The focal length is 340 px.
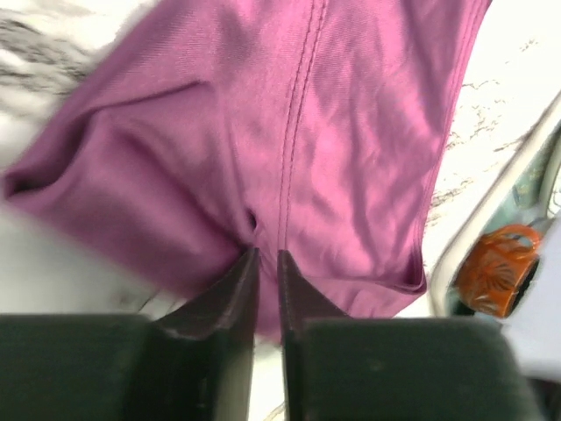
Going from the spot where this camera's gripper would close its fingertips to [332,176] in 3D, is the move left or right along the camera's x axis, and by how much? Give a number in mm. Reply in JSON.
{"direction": "right", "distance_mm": 33}

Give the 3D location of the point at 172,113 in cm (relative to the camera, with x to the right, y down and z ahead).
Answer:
(-3.7, -3.4, 11.5)

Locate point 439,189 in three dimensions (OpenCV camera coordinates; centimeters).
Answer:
(12.9, -2.1, 28.2)

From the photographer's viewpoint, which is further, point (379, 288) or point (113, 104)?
point (379, 288)

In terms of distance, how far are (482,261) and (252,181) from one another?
0.940ft

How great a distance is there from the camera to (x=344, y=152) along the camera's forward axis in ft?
0.603

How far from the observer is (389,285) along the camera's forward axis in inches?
10.20

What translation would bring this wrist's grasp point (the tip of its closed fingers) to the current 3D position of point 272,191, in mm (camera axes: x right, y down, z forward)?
(1, -29, 11)

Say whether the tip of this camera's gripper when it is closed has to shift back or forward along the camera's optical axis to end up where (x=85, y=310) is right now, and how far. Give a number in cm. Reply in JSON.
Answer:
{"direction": "back", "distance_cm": 2.3}

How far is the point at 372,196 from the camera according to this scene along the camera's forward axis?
214 millimetres

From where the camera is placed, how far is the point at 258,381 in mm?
218

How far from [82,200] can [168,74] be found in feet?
0.159

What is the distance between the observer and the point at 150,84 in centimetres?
10.9

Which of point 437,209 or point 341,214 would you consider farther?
point 437,209

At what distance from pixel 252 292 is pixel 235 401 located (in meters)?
0.043

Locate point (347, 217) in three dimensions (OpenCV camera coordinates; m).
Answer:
(0.039, 0.001, 0.205)

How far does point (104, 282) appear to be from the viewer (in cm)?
12.7

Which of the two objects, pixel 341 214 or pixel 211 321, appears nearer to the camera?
pixel 211 321

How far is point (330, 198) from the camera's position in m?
0.190

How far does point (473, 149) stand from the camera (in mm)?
297

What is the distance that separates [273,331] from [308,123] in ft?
0.372

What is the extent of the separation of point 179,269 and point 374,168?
5.11 inches

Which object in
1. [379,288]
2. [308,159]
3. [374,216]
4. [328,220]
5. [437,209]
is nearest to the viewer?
[308,159]

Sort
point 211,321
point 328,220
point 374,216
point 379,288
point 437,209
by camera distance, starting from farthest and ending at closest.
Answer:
point 437,209 > point 379,288 > point 374,216 > point 328,220 > point 211,321

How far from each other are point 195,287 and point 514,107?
34.0 centimetres

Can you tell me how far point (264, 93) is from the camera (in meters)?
0.140

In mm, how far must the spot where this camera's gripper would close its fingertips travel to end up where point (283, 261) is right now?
23
